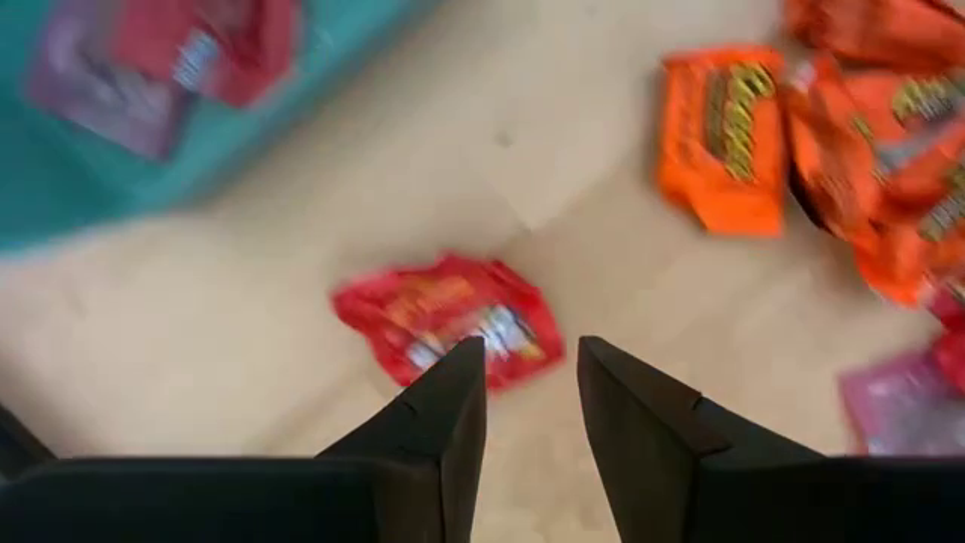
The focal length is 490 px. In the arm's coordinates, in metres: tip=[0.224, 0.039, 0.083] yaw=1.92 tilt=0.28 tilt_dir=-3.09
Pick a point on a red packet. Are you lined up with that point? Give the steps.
Red packet: at (416, 308)
Going straight down, the gripper lands at: (496, 310)
Gap right in the image ≈ -0.030 m
Gap up in the image ≈ 0.001 m
Image right, in the arm's axes = (cos(yaw), sin(yaw)) = (cos(1.92), sin(1.92)) = (-0.342, 0.940)
Image up, in the arm's axes = (-sin(yaw), cos(yaw)) = (-0.940, -0.342)
Move = gap right × image right + gap up × image up = -0.030 × (-0.342, 0.940) + 0.001 × (-0.940, -0.342) = (0.009, -0.029) m
Target = tip + move = (0.224, 0.039) + (0.009, -0.029) = (0.233, 0.010) m
Distance to move = √(0.009² + (-0.029)²) = 0.030 m
Lined up (within 0.02 m)? 0.030 ≥ 0.02, so no
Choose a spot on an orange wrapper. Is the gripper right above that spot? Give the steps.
Orange wrapper: at (721, 168)
Going straight down, the gripper lands at: (496, 310)
Gap right in the image ≈ 0.087 m
Gap up in the image ≈ 0.054 m
Image right, in the arm's axes = (cos(yaw), sin(yaw)) = (cos(1.92), sin(1.92)) = (-0.342, 0.940)
Image up, in the arm's axes = (-sin(yaw), cos(yaw)) = (-0.940, -0.342)
Move = gap right × image right + gap up × image up = 0.087 × (-0.342, 0.940) + 0.054 × (-0.940, -0.342) = (-0.081, 0.063) m
Target = tip + move = (0.224, 0.039) + (-0.081, 0.063) = (0.143, 0.102) m
Distance to move = √((-0.081)² + 0.063²) = 0.103 m
Lined up (within 0.02 m)? 0.103 ≥ 0.02, so no
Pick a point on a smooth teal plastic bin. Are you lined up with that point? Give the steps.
Smooth teal plastic bin: at (76, 183)
Going straight down, the gripper lands at: (496, 310)
Gap right in the image ≈ -0.150 m
Gap up in the image ≈ 0.048 m
Image right, in the arm's axes = (cos(yaw), sin(yaw)) = (cos(1.92), sin(1.92)) = (-0.342, 0.940)
Image up, in the arm's axes = (-sin(yaw), cos(yaw)) = (-0.940, -0.342)
Move = gap right × image right + gap up × image up = -0.150 × (-0.342, 0.940) + 0.048 × (-0.940, -0.342) = (0.006, -0.157) m
Target = tip + move = (0.224, 0.039) + (0.006, -0.157) = (0.230, -0.118) m
Distance to move = √(0.006² + (-0.157)²) = 0.157 m
Lined up (within 0.02 m)? 0.157 ≥ 0.02, so no
